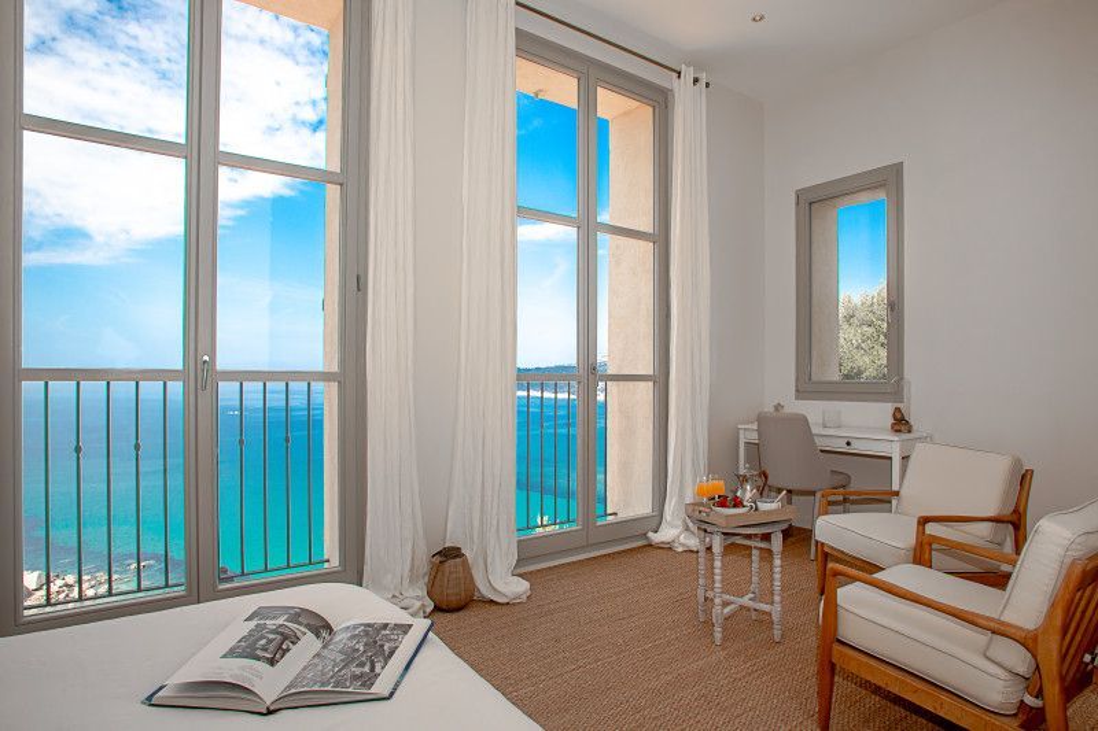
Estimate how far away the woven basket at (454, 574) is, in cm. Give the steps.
Edge pixels: (451, 545), (451, 611)
Actual size ≈ 32.7 cm
Size in the image = 611 - 545 = 66 px
Focal length ≈ 620 px
Depth = focal length * actual size / size in the image = 620 * 32.7 / 66 = 307.2 cm
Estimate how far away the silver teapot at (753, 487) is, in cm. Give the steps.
Edge pixels: (751, 470), (751, 505)
Actual size ≈ 15.7 cm
Size in the image = 505 - 470 = 35 px
Depth = focal length * actual size / size in the image = 620 * 15.7 / 35 = 278.1 cm
